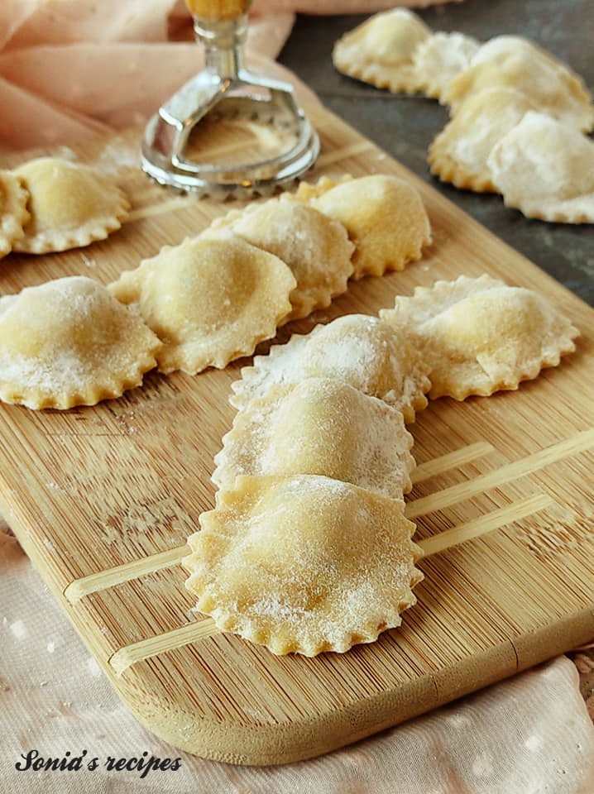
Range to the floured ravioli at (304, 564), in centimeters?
45

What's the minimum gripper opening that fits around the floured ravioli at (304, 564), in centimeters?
6

